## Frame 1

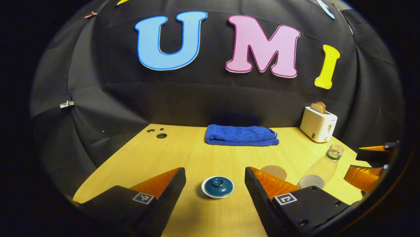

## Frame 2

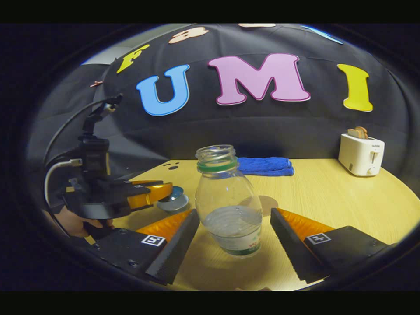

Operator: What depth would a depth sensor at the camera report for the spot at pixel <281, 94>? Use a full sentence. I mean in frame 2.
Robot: The spot at pixel <281, 94> appears at a camera distance of 37.0 cm.
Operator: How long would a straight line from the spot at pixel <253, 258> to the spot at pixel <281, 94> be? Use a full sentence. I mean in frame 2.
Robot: From the spot at pixel <253, 258> to the spot at pixel <281, 94> it is 53.5 cm.
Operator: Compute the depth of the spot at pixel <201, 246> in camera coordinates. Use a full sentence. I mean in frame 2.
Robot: The camera is separated from the spot at pixel <201, 246> by 18.6 cm.
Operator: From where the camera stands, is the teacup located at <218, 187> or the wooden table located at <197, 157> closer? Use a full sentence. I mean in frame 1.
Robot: Comparing the teacup located at <218, 187> with the wooden table located at <197, 157>, the nearer to the camera is the teacup.
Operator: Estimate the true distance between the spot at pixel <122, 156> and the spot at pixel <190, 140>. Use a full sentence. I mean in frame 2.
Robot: The estimated distance from the spot at pixel <190, 140> to the spot at pixel <122, 156> is 45.4 cm.
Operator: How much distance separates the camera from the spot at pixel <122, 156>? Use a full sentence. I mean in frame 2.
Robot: By my estimate, the spot at pixel <122, 156> is 65.5 cm from the camera.
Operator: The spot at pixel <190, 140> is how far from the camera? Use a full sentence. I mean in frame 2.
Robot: The range from the camera to the spot at pixel <190, 140> is 62.5 cm.
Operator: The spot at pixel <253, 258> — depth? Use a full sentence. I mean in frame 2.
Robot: From where the picture was taken, the spot at pixel <253, 258> is about 13.8 cm away.
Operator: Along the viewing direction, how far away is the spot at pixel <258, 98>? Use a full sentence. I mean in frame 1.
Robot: Looking through the camera, the spot at pixel <258, 98> is about 57.5 cm away.
